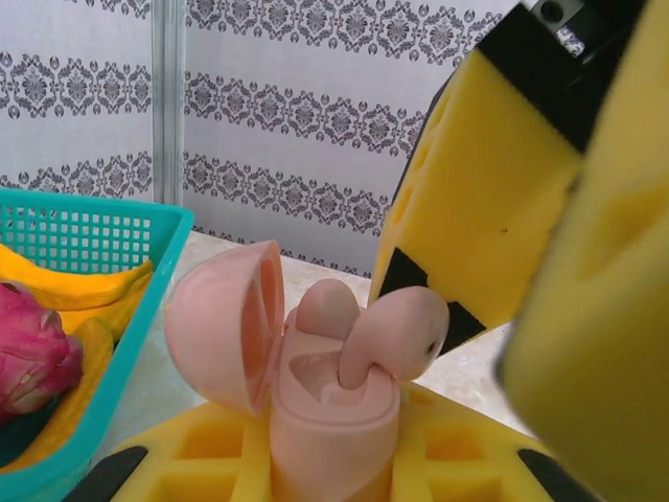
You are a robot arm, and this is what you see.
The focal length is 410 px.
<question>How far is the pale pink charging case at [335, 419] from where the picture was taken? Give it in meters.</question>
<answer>0.057 m</answer>
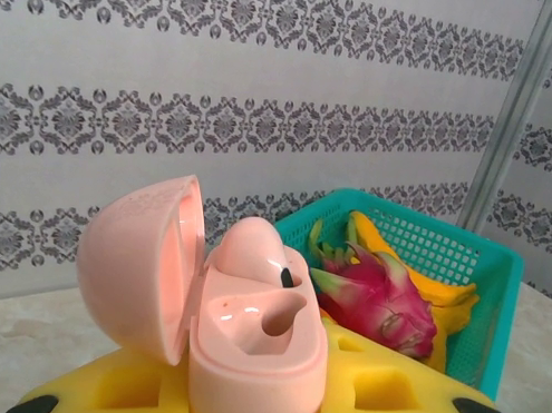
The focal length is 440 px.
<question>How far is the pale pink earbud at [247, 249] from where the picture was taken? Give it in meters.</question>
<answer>0.084 m</answer>
